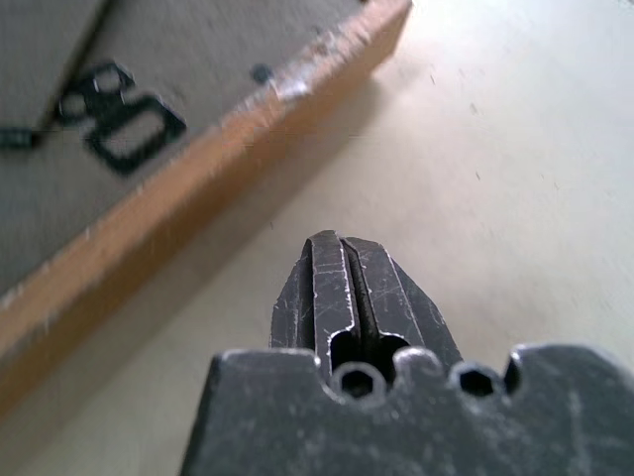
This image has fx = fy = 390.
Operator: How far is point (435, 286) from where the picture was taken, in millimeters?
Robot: It's 116 mm away.
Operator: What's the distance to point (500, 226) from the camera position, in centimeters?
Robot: Maybe 12.5 cm.
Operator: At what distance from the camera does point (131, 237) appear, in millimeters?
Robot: 95 mm, roughly.
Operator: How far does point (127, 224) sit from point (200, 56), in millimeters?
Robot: About 60 mm, straight-line.
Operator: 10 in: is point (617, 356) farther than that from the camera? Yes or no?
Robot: no
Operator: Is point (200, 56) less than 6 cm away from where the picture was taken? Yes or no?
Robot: no
